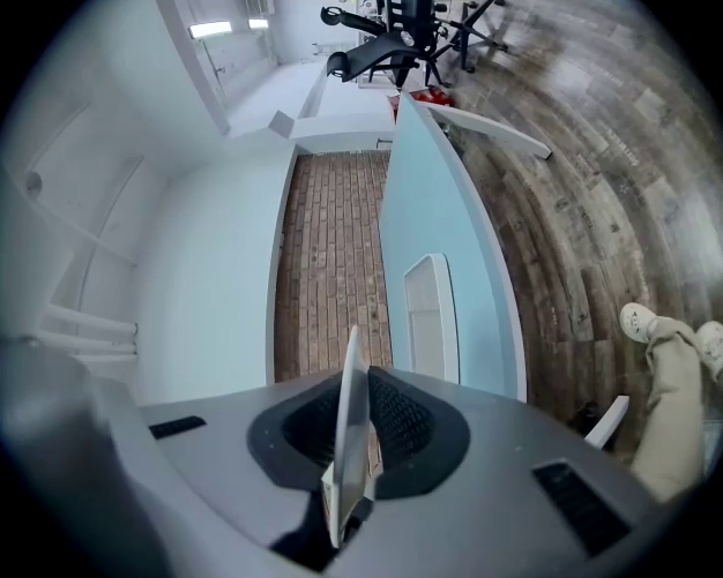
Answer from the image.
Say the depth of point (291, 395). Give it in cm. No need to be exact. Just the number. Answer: 7
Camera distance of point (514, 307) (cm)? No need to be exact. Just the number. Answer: 20
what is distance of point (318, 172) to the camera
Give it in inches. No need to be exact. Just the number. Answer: 53
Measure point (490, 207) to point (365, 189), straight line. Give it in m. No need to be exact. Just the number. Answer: 0.94
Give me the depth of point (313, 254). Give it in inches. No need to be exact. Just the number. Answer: 44
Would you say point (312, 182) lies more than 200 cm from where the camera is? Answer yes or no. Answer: no
